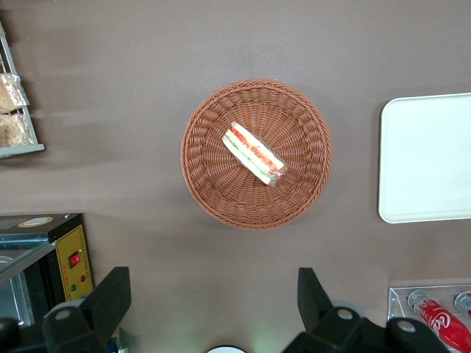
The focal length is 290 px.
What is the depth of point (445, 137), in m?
0.58
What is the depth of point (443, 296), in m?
0.66
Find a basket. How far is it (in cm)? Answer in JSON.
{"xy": [275, 112], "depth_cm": 57.1}
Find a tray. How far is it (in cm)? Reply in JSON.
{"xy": [425, 130], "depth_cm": 58.1}
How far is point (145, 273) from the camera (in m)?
0.67
